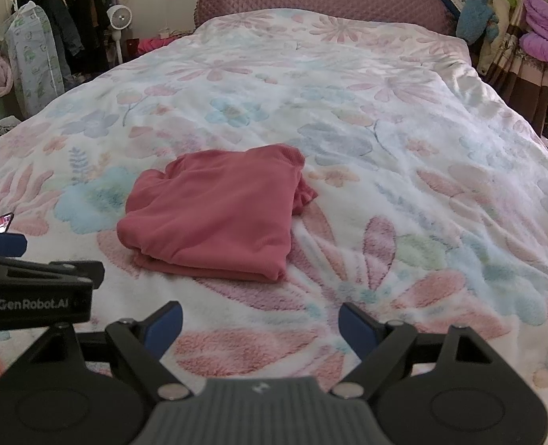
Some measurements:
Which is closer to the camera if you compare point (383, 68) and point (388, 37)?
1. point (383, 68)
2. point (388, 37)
1

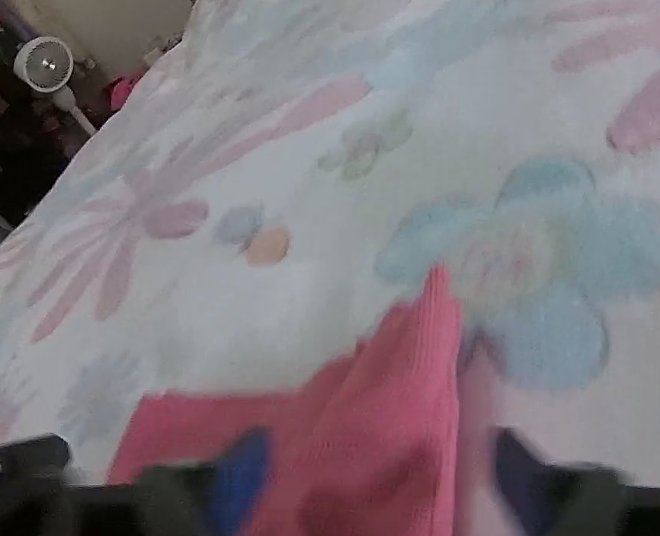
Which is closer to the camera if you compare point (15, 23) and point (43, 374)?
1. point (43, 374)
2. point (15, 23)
1

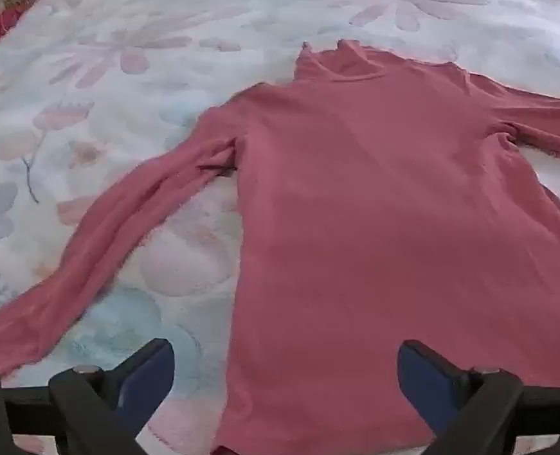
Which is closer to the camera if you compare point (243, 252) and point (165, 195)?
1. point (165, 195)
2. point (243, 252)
2

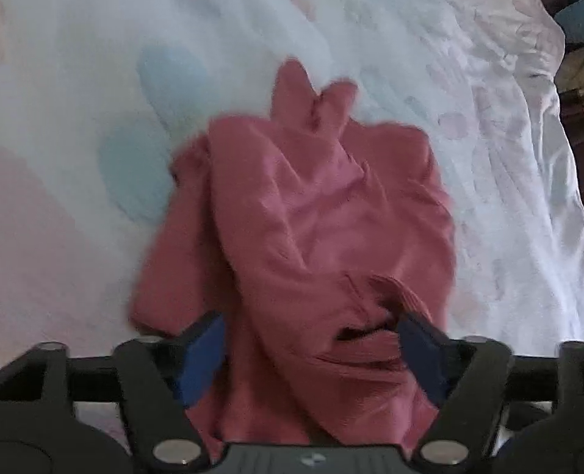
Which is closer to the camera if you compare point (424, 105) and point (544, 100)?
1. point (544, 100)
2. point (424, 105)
2

